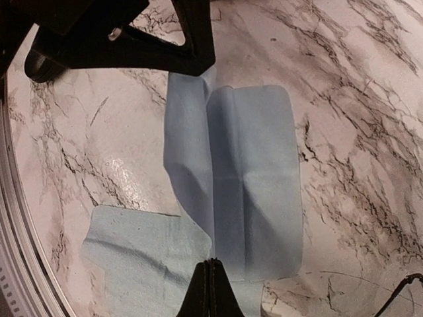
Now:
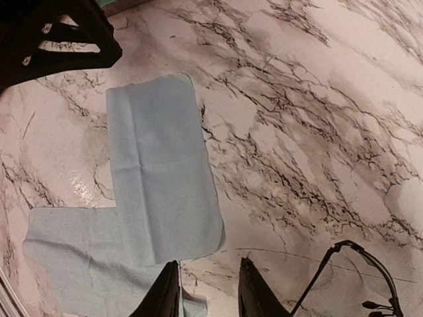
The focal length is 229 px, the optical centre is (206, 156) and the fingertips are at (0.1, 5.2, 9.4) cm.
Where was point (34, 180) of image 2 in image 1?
[102, 175]
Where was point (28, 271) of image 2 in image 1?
[83, 270]
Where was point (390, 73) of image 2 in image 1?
out of view
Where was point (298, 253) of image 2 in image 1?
[371, 279]
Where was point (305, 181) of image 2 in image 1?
[389, 212]
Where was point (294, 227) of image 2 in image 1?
[373, 255]
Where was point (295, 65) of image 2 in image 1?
[391, 91]
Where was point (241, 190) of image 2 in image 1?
[335, 214]
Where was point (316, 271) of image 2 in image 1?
[388, 299]
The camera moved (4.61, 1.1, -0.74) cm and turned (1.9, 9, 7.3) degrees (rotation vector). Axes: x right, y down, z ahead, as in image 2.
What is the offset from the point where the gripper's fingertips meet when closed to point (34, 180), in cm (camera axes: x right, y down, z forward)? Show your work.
In image 1: (102, 175)
Lens distortion: too large to triangulate
Estimated depth: about 16.0 cm
Right of the camera: about -15.0 cm
Down from the camera: about 2.1 cm
Offset = (right, down, depth) - fingertips = (-15.0, 2.1, 16.0) - (0.1, 5.2, 9.4) = (-15.1, -3.1, 6.6) cm
Is that point where the fingertips would close? no
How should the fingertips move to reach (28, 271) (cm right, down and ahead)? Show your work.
In image 1: (83, 270)
Lens distortion: too large to triangulate
Estimated depth: about 14.3 cm
Right of the camera: about -15.9 cm
Down from the camera: about 10.3 cm
Offset = (right, down, depth) - fingertips = (-15.9, 10.3, 14.3) - (0.1, 5.2, 9.4) = (-16.0, 5.1, 4.9) cm
Is that point where the fingertips would close? no
